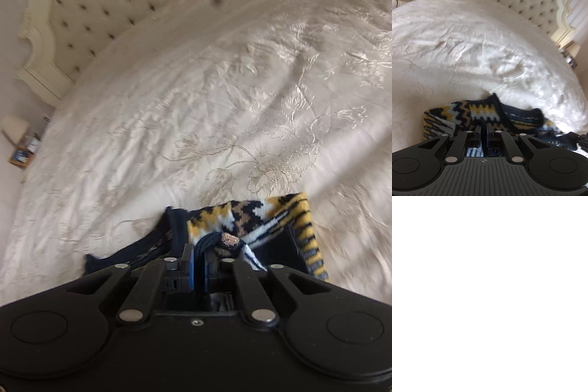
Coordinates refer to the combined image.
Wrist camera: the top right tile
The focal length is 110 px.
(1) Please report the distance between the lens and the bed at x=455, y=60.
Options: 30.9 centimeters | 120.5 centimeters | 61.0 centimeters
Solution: 30.9 centimeters
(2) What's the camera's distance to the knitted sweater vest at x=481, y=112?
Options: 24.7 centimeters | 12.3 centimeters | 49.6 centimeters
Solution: 24.7 centimeters
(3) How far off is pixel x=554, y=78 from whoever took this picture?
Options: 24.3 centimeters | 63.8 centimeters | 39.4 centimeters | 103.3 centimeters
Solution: 63.8 centimeters
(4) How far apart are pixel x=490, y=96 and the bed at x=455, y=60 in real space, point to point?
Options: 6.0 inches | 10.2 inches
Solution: 6.0 inches
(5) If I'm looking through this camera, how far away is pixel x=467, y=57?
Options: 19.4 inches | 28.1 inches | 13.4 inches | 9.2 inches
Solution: 13.4 inches
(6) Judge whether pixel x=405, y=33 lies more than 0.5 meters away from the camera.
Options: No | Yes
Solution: No
